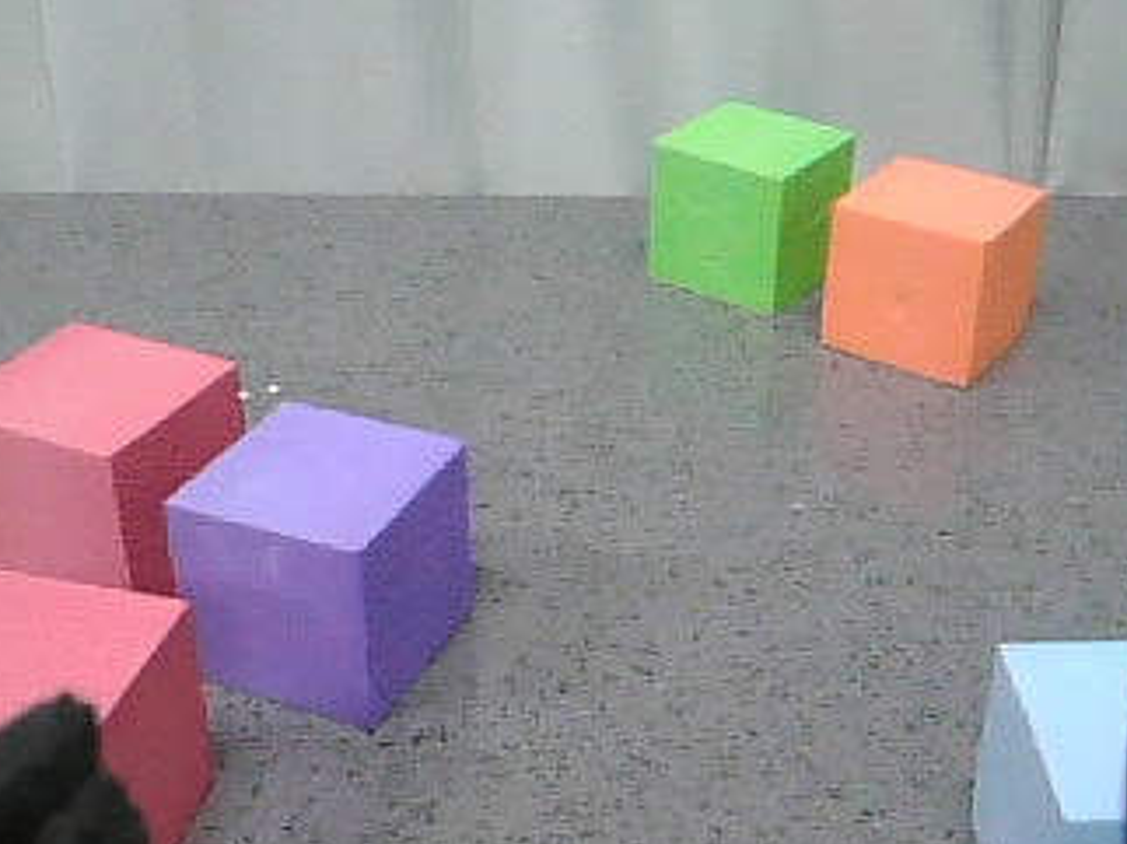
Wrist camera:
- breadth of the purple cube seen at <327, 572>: 91 millimetres
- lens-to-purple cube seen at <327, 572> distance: 445 millimetres
